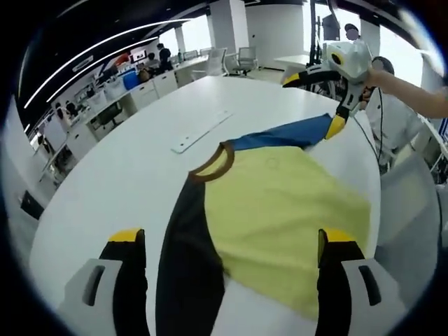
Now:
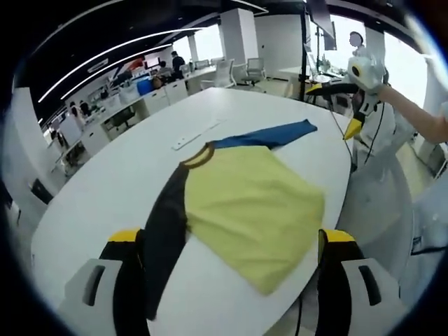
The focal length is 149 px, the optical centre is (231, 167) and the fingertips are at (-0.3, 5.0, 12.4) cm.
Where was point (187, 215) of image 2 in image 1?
[220, 253]
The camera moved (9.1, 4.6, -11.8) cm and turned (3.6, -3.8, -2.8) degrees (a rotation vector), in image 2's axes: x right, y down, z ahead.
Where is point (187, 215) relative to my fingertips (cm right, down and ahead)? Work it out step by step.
In image 1: (220, 253)
Lens distortion: too large to triangulate
Depth by eye ≈ 32.9 cm
Right of the camera ≈ -10.3 cm
Down from the camera ≈ 11.4 cm
Offset = (right, down, depth) - fingertips = (-10.3, 11.4, 32.9) - (-0.3, 5.0, 12.4) = (-10.0, 6.4, 20.5) cm
Would the fingertips close on that exact spot? no
